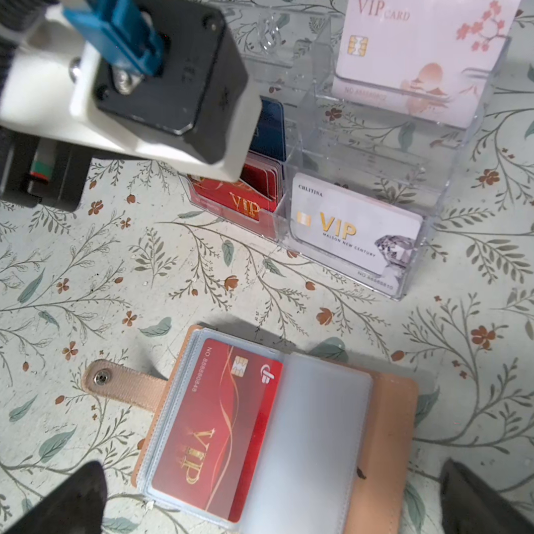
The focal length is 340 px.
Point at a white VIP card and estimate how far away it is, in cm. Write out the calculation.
Location: (367, 231)
Edges: (291, 206), (413, 250)
Size in the image = √((413 - 291)² + (250 - 206)²) = 130 px
True size ≈ 8.5 cm
Distance from the camera = focal length · true size / size in the image = 340 · 8.5 / 130 = 22.2 cm
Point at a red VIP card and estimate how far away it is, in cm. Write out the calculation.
Location: (209, 455)
Edges: (176, 415), (261, 443)
Size in the image = √((261 - 176)² + (443 - 415)²) = 89 px
True size ≈ 5.4 cm
Distance from the camera = focal length · true size / size in the image = 340 · 5.4 / 89 = 20.6 cm
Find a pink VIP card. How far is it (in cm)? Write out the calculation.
Location: (421, 47)
Edges: (343, 32), (496, 61)
Size in the image = √((496 - 343)² + (61 - 32)²) = 156 px
True size ≈ 8.4 cm
Distance from the camera = focal length · true size / size in the image = 340 · 8.4 / 156 = 18.3 cm
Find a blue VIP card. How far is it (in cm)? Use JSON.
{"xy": [273, 137], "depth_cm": 23.6}
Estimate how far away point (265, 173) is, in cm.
22.9
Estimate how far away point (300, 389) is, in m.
0.198
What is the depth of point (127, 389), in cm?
23.3
